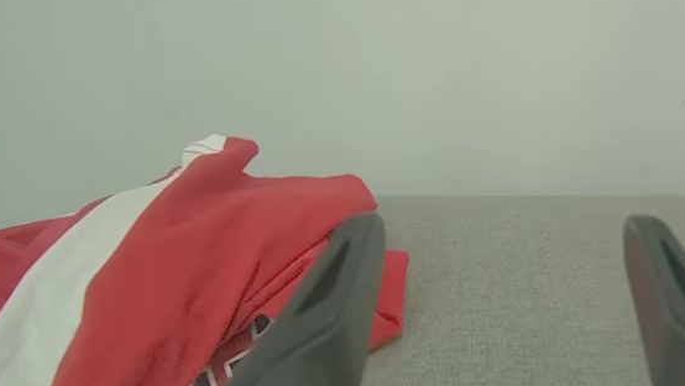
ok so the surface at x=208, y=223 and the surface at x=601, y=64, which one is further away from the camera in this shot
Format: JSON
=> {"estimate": "surface at x=601, y=64"}
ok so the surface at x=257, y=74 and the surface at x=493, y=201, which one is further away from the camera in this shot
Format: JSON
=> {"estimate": "surface at x=257, y=74"}
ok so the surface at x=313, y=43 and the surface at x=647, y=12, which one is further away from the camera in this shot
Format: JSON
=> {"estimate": "surface at x=313, y=43"}
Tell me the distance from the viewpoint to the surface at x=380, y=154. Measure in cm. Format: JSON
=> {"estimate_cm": 66.1}
